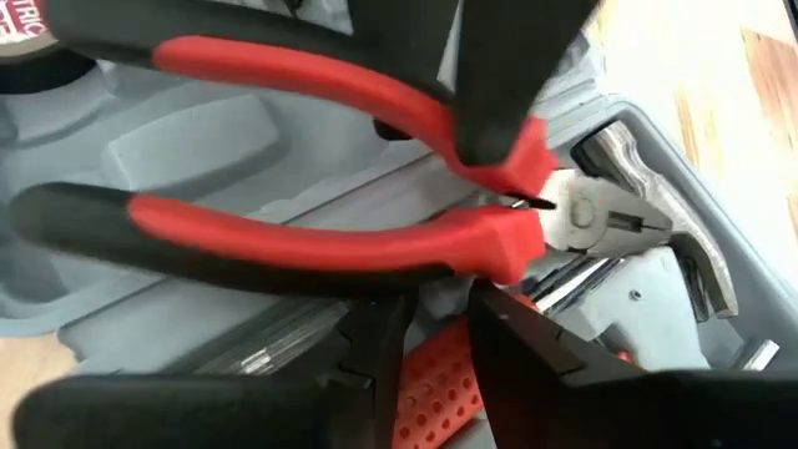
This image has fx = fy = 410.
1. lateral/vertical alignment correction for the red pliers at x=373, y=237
left by 1.7 cm; up by 2.1 cm
